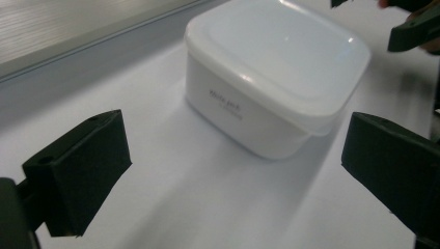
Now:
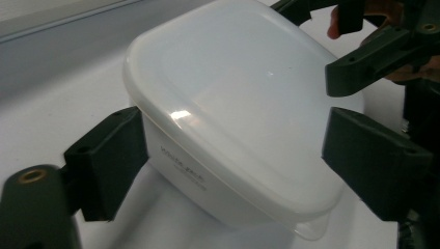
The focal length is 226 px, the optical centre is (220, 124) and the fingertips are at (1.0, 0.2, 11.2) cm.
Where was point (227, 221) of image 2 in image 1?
[263, 151]
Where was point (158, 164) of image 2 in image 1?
[205, 109]
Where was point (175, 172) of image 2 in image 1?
[219, 111]
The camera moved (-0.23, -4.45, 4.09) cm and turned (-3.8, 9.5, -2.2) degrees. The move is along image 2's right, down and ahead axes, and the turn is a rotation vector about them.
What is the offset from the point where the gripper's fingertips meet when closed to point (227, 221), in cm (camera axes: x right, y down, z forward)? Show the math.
Match in image 1: (263, 151)
Lens distortion: small
Corrected for the turn = (263, 151) rotated by (3.8, -9.5, 2.2) degrees = (224, 136)
Shift in y = 136 - 221 = -85 px
Pixels from centre = 136 - 124 = 12 px
Depth = (focal length * move down - pixels from centre * move ahead) / shift = (226 * (-4.45) - 12 * 4.09) / (-85) = (-1005.7 - 49.08) / (-85) = -1054.78 / (-85) = 12.4 cm
Right of the camera = (x - centre x) * depth / focal length = (227 - 220) * 12.4 / 226 = 0.4 cm
Down from the camera = (y - centre y) * depth / focal length = (221 - 124) * 12.4 / 226 = 5.3 cm
From the fingertips = (right, down, depth) - fingertips = (0.4, 5.3, 12.4) - (1.0, 0.2, 11.2) = (-0.6, 5.1, 1.2) cm
Between the fingers? no
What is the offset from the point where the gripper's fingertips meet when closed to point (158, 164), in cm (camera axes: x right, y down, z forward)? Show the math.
Match in image 1: (205, 109)
Lens distortion: small
Corrected for the turn = (205, 109) rotated by (3.8, -9.5, 2.2) degrees = (167, 92)
Shift in y = 92 - 164 = -72 px
Pixels from centre = 92 - 124 = -32 px
Depth = (focal length * move down - pixels from centre * move ahead) / shift = (226 * (-4.45) - (-32) * 4.09) / (-72) = (-1005.7 - (-130.88)) / (-72) = -874.82 / (-72) = 12.2 cm
Right of the camera = (x - centre x) * depth / focal length = (158 - 220) * 12.2 / 226 = -3.3 cm
Down from the camera = (y - centre y) * depth / focal length = (164 - 124) * 12.2 / 226 = 2.2 cm
From the fingertips = (right, down, depth) - fingertips = (-3.3, 2.2, 12.2) - (1.0, 0.2, 11.2) = (-4.3, 2.0, 1.0) cm
Between the fingers? no
